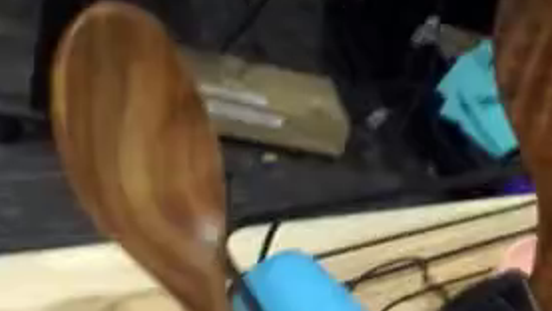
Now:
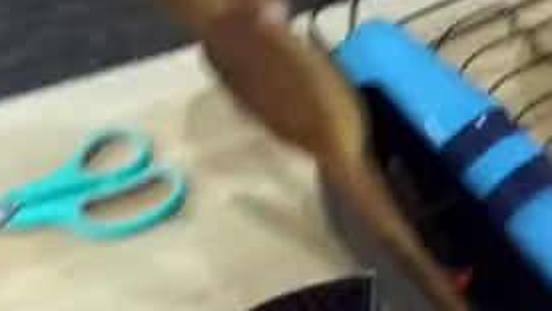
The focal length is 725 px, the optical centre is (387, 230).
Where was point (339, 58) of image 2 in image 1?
[246, 284]
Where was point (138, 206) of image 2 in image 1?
out of view
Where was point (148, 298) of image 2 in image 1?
out of view
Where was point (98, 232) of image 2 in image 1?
out of view
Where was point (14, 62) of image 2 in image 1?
out of view
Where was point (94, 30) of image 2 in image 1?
out of view
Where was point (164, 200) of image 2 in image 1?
out of view
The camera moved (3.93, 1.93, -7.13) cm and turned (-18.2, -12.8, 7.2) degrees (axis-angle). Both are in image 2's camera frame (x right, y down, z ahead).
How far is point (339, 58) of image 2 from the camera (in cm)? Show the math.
In image 1: (246, 284)
Lens distortion: small
Corrected for the turn = (246, 284) rotated by (18.2, 12.8, -7.2) degrees = (402, 58)
Shift in x = 402 - 339 = 63 px
Pixels from centre = 402 - 387 = 15 px
Depth = (focal length * move right - pixels from centre * move ahead) / shift = (725 * 3.93 - 15 * (-7.13)) / 63 = (2849.25 - (-106.95)) / 63 = 2956.2 / 63 = 46.9 cm
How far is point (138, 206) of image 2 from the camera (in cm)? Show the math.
In image 1: out of view, so can't triangulate
Depth: about 46.3 cm
